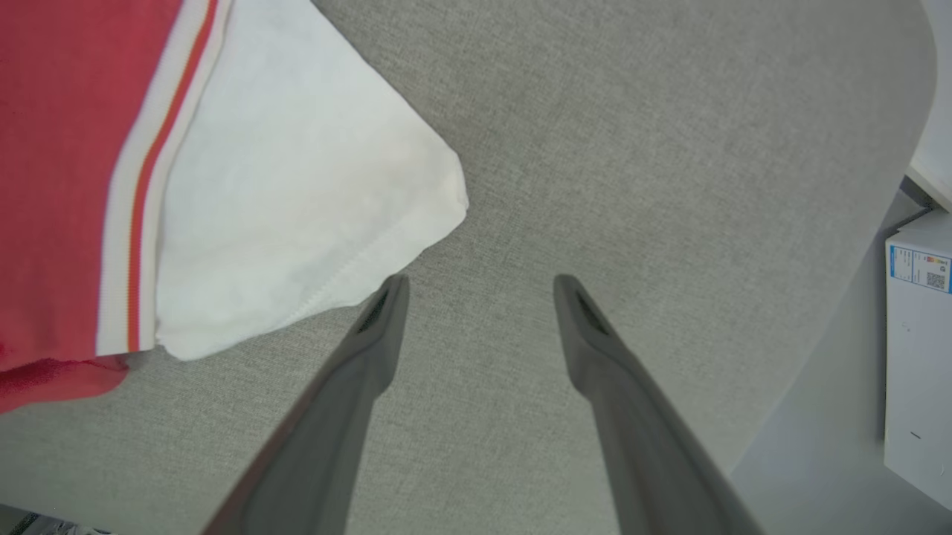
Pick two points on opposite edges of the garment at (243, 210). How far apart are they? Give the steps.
True span ≈ 12.7 cm
Edges: (157, 294), (381, 79)
Span in pixels = √((381 - 157)² + (294 - 79)²) = 310 px
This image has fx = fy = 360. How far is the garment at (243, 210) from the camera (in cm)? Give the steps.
Distance = focal length × true span / span in pixels = 360 × 12.7 / 310 = 14.7 cm
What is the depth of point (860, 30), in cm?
18.9
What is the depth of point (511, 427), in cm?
19.9
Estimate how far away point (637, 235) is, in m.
0.183
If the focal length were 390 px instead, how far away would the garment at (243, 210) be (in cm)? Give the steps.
Distance = focal length × true span / span in pixels = 390 × 12.7 / 310 = 16.0 cm
